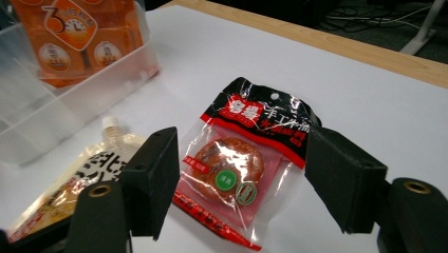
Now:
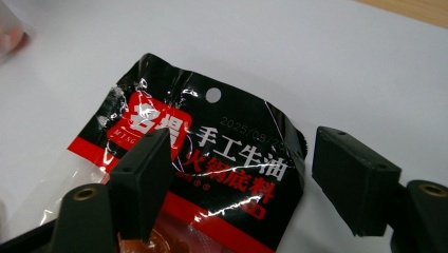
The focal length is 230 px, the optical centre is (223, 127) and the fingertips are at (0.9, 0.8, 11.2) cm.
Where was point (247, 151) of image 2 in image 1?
[291, 121]
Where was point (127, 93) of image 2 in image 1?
[228, 95]
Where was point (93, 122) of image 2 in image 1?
[210, 108]
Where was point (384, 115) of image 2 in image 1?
[362, 112]
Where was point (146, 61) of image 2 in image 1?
[238, 81]
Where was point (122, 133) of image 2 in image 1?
[226, 112]
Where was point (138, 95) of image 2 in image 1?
[234, 96]
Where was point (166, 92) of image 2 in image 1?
[249, 95]
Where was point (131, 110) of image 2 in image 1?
[231, 102]
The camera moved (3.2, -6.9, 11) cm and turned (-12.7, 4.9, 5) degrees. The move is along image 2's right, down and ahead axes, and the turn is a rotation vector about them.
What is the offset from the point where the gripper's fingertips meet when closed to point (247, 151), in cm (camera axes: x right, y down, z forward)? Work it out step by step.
Match in image 1: (291, 121)
Lens distortion: small
Corrected for the turn = (291, 121) rotated by (12.7, -4.9, -5) degrees = (269, 64)
Parallax in y = 64 - 151 = -87 px
Pixels from centre = 64 - 127 = -63 px
Depth = (focal length * move down - pixels from centre * move ahead) / parallax = (230 * (-6.9) - (-63) * 11) / (-87) = (-1587 - (-693)) / (-87) = -894 / (-87) = 10.3 cm
Right of the camera = (x - centre x) * depth / focal length = (247 - 223) * 10.3 / 230 = 1.1 cm
Down from the camera = (y - centre y) * depth / focal length = (151 - 127) * 10.3 / 230 = 1.1 cm
From the fingertips = (right, down, depth) - fingertips = (1.1, 1.1, 10.3) - (0.9, 0.8, 11.2) = (0.2, 0.3, -0.9) cm
Is that point where the fingertips would close? yes
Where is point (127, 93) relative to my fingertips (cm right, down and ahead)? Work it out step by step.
Match in image 1: (228, 95)
Lens distortion: small
Corrected for the turn = (228, 95) rotated by (12.7, -4.9, -5) degrees = (203, 41)
Parallax in x = 203 - 127 = 76 px
Pixels from centre = 203 - 223 = -20 px
Depth = (focal length * move right - pixels from centre * move ahead) / parallax = (230 * 3.2 - (-20) * 11) / 76 = (736 - (-220)) / 76 = 956 / 76 = 12.6 cm
Right of the camera = (x - centre x) * depth / focal length = (127 - 223) * 12.6 / 230 = -5.3 cm
Down from the camera = (y - centre y) * depth / focal length = (93 - 127) * 12.6 / 230 = -1.9 cm
From the fingertips = (right, down, depth) - fingertips = (-5.3, -1.9, 12.6) - (0.9, 0.8, 11.2) = (-6.2, -2.7, 1.4) cm
Is that point where the fingertips would close? no
